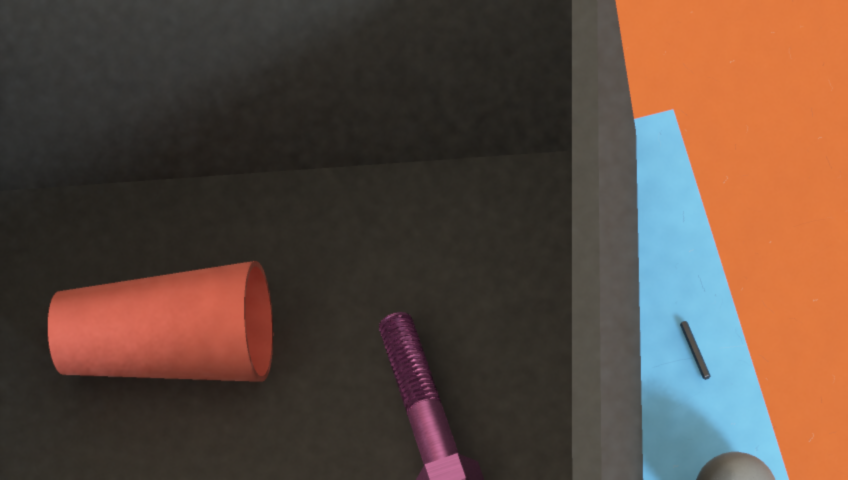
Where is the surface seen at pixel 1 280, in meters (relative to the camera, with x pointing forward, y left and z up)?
(1.325, 0.250, -0.024)

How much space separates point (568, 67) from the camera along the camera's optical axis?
1.240 meters

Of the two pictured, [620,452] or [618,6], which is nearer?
[620,452]

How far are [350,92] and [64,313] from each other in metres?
0.202

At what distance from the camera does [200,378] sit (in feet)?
4.051

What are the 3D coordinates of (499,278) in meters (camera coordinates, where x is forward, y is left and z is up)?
(1.266, -0.043, -0.022)

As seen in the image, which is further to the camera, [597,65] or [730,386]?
[730,386]

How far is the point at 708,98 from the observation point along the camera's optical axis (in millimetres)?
2108

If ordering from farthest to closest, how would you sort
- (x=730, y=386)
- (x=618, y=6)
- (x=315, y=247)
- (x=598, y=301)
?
(x=618, y=6) → (x=315, y=247) → (x=730, y=386) → (x=598, y=301)

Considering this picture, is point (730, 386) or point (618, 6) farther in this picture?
point (618, 6)

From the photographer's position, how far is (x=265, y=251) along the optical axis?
130.4 centimetres

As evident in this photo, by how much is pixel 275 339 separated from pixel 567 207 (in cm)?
18.3

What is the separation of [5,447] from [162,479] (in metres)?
0.097

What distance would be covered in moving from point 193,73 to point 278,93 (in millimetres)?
50

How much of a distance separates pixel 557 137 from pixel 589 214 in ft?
0.927

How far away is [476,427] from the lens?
121.6cm

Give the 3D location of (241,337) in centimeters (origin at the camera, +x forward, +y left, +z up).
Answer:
(120.6, 9.8, -5.3)

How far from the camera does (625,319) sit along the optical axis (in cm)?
113.3

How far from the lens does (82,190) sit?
4.434 feet

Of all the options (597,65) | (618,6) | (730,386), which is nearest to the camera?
(597,65)

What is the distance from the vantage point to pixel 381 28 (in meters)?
1.217

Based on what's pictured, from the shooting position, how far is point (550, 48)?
1226mm

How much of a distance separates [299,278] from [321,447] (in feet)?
0.369
